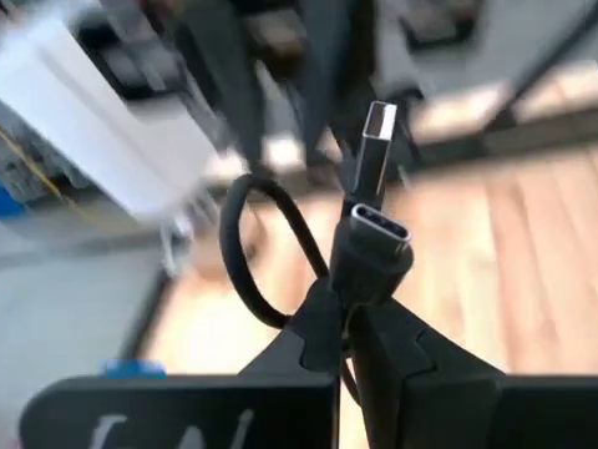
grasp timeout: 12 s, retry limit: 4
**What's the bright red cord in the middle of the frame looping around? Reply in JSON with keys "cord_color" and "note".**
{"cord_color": "black", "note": "The cord in the middle isn't red; it's black and makes a loop to the left of the connectors."}

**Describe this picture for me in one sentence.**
A dark gripper holds up a black cable with metal-tipped connectors, with a blurry background of light wood-look surface, grey areas and a white boxy shape.

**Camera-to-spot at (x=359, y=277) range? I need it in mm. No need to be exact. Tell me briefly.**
Close to 90 millimeters.

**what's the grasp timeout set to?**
The grasp timeout is 12 s.

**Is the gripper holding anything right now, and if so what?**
Yes, it's gripping a black cable connector with metal tips.

